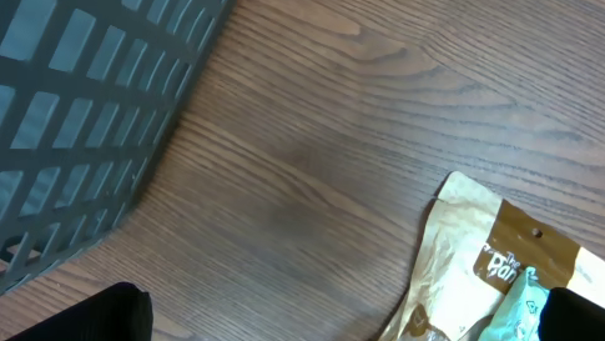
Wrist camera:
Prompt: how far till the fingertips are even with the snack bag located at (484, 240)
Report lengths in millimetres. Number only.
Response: 166

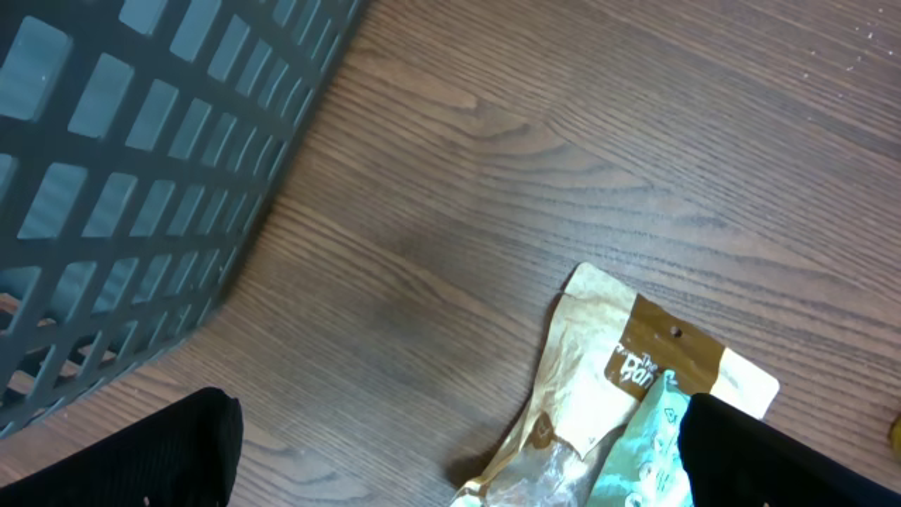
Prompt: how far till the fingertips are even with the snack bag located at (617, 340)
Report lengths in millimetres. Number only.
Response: 166

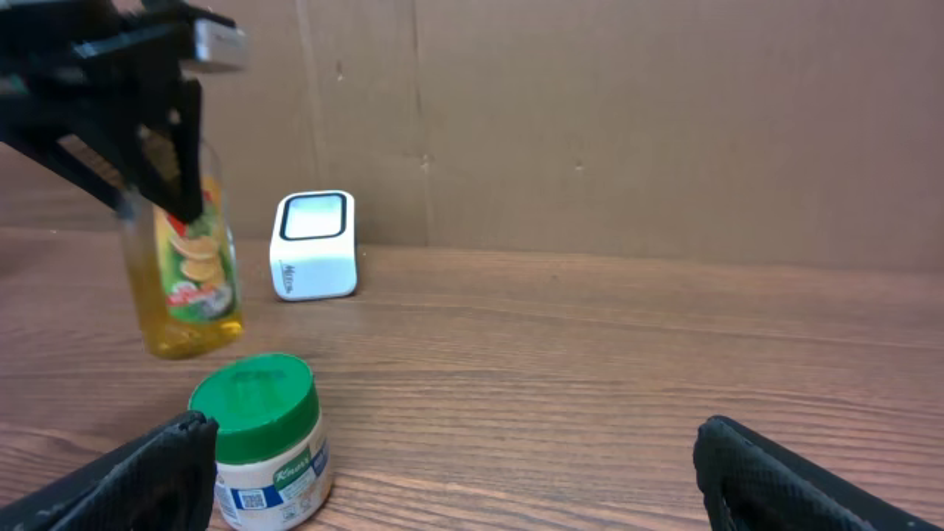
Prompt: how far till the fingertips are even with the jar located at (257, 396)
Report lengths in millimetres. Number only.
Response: 136

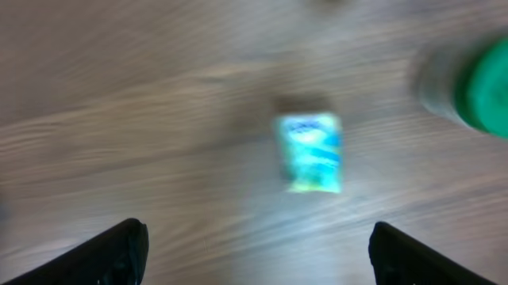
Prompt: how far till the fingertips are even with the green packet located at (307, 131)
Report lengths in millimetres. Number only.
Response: 134

